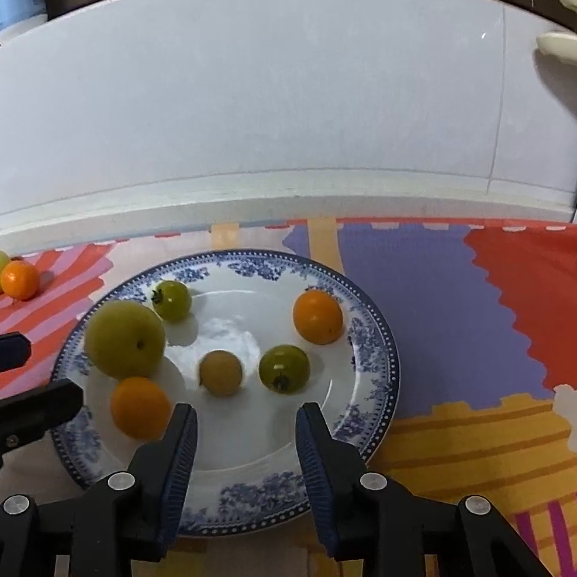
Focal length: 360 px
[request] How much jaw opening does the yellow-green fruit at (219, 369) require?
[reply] That'd be about 2.4 cm.
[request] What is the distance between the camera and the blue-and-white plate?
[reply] About 15.5 cm.
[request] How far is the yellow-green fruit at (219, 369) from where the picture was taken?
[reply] Its depth is about 19.4 cm.
